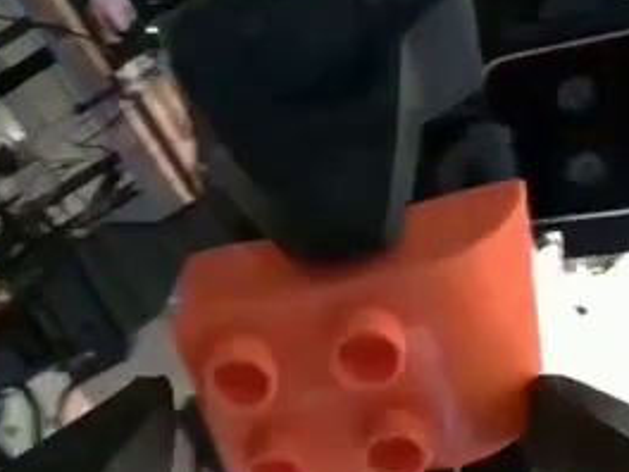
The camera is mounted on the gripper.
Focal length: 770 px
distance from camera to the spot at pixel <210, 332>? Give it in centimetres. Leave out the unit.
10.3
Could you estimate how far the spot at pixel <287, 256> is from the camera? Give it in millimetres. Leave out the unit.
106
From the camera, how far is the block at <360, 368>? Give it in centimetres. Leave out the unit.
10.3
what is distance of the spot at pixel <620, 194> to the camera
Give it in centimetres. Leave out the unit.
19.7
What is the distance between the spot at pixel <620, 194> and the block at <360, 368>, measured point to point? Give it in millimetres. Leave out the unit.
120
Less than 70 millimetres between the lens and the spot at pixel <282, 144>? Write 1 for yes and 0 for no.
0
